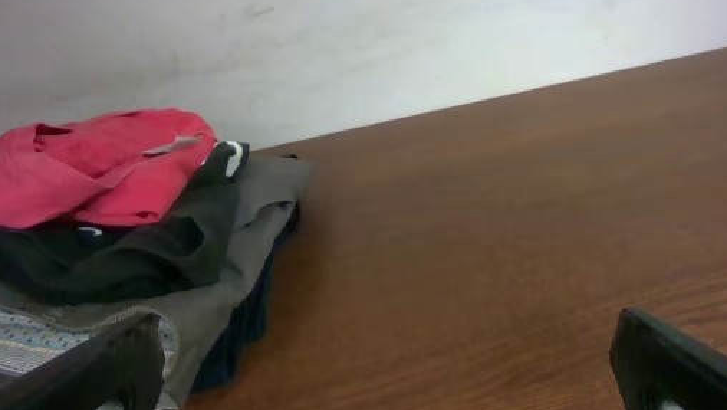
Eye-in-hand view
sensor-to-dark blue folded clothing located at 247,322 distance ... 32.4cm
